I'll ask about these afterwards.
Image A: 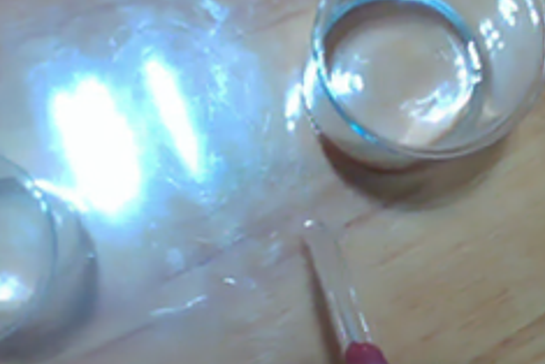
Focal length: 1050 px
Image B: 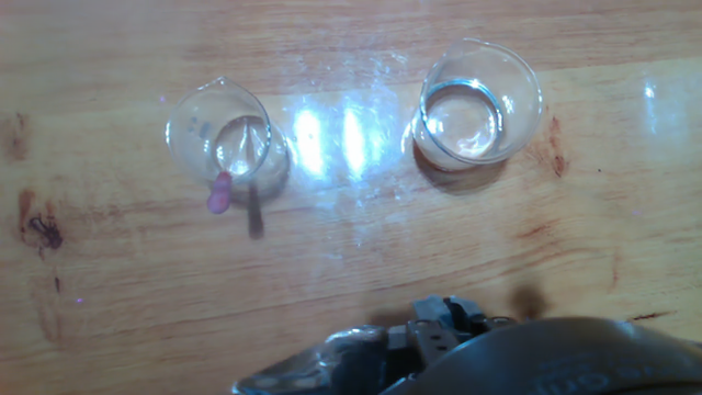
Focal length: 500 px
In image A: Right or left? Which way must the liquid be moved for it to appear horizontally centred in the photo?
left
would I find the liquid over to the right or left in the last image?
left
